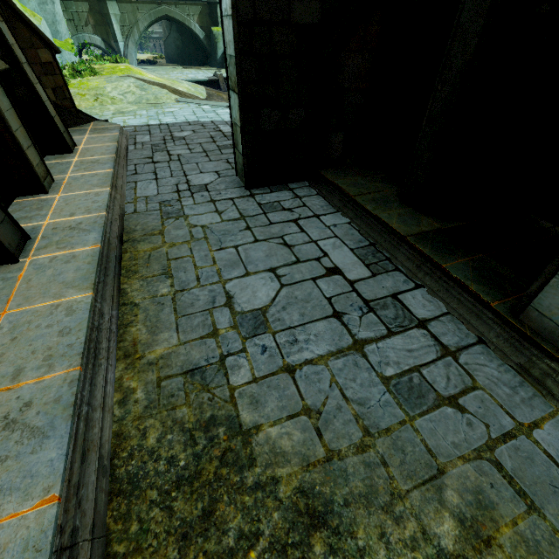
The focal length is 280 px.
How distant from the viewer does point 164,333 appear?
347cm

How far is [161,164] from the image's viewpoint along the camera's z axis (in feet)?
25.5

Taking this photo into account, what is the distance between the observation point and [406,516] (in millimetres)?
2170

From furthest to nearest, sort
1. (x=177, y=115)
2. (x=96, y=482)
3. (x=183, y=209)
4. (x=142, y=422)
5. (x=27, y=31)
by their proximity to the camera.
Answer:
(x=177, y=115) > (x=27, y=31) > (x=183, y=209) > (x=142, y=422) > (x=96, y=482)

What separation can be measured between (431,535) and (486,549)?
14.5 inches

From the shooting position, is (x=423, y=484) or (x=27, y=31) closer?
(x=423, y=484)

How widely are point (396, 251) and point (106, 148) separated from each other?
8.23 metres

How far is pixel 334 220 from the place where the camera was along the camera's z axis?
5.56 m

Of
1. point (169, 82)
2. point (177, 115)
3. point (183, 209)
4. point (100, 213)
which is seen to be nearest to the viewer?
point (100, 213)

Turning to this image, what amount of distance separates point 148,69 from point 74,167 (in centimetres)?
2704

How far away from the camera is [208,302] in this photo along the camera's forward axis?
385cm

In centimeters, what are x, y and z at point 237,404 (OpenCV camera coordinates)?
(-43, 126, 281)

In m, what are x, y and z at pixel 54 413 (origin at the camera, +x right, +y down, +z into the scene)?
(-1.97, 1.17, 2.44)

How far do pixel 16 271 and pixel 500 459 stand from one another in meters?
6.01

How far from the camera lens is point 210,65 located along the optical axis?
92.7ft

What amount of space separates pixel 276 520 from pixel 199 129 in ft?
38.1

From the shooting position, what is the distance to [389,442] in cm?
256

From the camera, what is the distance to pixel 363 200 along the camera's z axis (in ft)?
18.2

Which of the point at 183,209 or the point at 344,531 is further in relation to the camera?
the point at 183,209

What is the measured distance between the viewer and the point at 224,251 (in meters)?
4.77

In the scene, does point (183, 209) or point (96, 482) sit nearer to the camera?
point (96, 482)

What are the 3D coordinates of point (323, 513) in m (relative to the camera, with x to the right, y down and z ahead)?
(0.34, 1.83, 2.19)

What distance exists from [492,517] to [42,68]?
13518 mm
